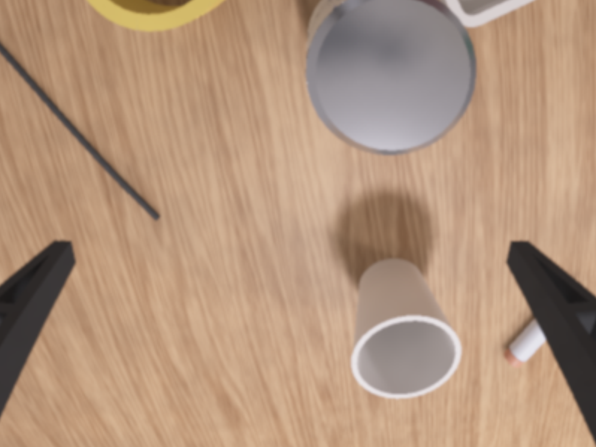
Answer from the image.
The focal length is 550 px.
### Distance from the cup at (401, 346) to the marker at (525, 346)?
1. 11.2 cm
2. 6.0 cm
1

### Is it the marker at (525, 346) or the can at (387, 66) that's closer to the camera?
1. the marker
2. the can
2

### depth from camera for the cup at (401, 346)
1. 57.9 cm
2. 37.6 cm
2

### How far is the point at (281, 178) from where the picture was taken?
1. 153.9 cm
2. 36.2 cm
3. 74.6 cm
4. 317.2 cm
2

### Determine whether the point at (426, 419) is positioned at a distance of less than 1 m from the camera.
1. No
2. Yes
2

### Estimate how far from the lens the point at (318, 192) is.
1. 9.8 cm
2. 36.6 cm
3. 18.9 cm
2

